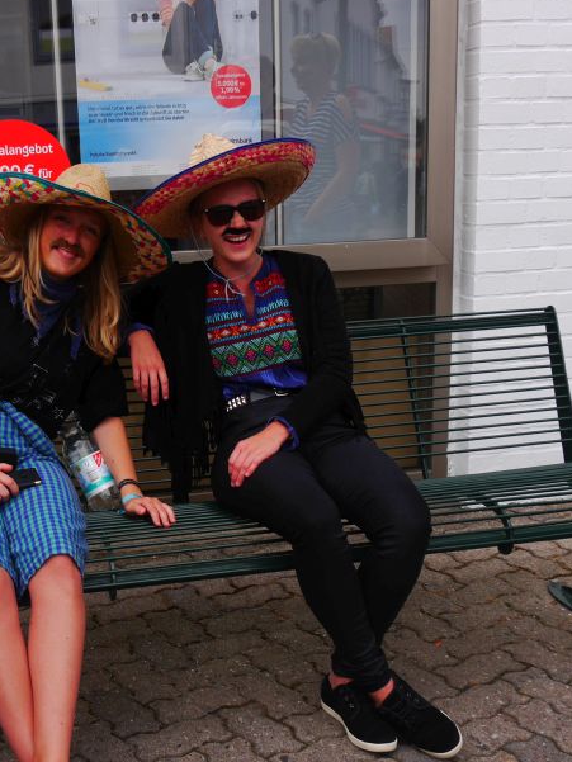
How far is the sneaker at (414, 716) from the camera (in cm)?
228.7
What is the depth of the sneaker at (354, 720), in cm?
231.8
